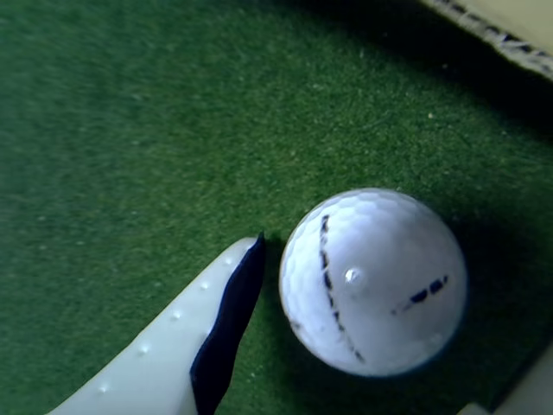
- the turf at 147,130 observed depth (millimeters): 102
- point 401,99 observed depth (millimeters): 96
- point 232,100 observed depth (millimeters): 96
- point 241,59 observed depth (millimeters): 90
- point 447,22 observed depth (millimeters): 84
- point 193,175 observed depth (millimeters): 107
